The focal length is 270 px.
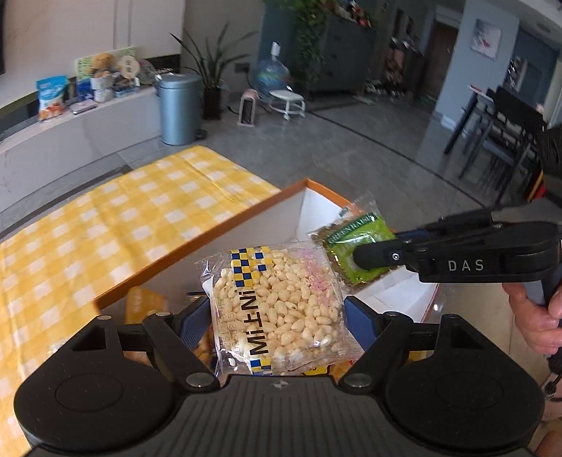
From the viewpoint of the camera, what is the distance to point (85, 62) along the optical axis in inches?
39.08

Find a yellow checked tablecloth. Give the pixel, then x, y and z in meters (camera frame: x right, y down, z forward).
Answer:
(80,230), at (-0.318, 0.000, 0.341)

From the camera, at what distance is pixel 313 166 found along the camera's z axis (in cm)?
146.5

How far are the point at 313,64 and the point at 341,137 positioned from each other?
3.098ft

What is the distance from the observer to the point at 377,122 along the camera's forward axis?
7.957 ft

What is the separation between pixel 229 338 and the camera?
12.3cm

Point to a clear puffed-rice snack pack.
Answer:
(279, 306)

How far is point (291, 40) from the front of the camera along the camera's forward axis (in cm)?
207.0

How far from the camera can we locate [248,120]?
5.625 ft

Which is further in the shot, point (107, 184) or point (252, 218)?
point (107, 184)

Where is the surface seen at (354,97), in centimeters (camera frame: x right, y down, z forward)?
(92.2, -164.4, 301.3)

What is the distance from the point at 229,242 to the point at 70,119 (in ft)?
4.470

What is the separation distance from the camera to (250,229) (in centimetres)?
28.2

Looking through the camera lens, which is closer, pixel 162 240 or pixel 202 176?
pixel 162 240

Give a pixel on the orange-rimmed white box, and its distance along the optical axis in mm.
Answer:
[192, 245], 223 mm

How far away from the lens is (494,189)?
1927mm

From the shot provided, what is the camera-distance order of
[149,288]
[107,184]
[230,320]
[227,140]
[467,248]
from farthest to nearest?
[227,140]
[107,184]
[149,288]
[230,320]
[467,248]

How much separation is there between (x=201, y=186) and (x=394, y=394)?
459 millimetres

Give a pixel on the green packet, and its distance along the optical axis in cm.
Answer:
(355, 241), 18.2 cm

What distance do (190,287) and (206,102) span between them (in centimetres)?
176.6

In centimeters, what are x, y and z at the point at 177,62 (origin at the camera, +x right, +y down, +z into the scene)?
(-70.1, -114.9, 149.6)
